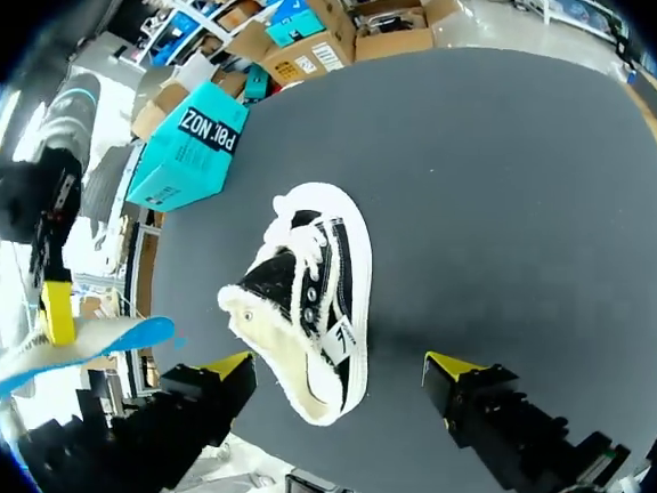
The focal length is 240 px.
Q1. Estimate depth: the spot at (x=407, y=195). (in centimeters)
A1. Looks like 24.9 cm.

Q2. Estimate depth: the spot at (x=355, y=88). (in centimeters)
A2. Looks like 33.6 cm.

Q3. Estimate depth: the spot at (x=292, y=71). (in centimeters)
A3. Looks like 118.4 cm.

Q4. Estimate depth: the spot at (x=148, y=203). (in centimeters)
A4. Looks like 52.5 cm.

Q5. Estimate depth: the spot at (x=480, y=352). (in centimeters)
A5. Looks like 17.4 cm.

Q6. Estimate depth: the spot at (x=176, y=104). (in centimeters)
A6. Looks like 115.9 cm.

